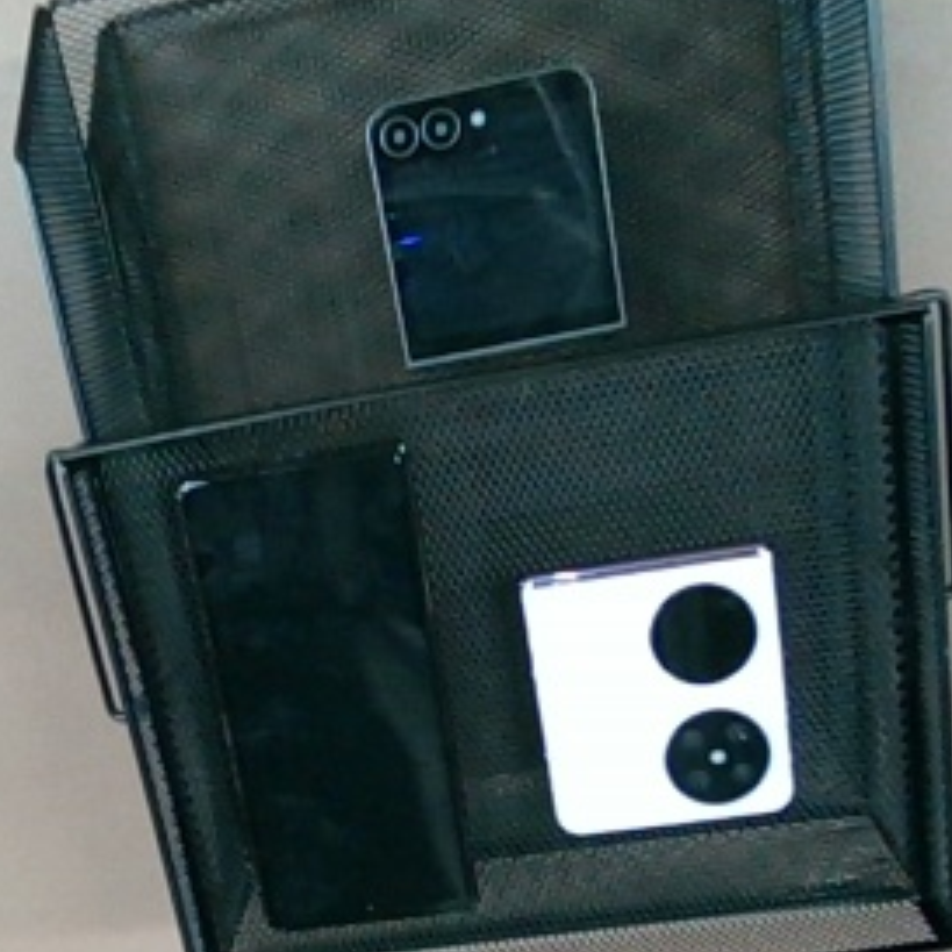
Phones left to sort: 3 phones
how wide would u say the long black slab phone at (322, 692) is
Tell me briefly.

About 0.072 meters.

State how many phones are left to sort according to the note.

There are 3 phones left to sort.

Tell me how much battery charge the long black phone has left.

I can't tell its battery level from this photo.

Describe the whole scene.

Black mesh trays sit against a pale surface, one further back than the other. The back one holds a squarish dark folded phone, while the front one holds a long black phone on the left and a white folded phone with two big round black camera circles on the right.

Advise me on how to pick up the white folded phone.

Grip it gently by its side edges and keep clear of the round camera lenses.

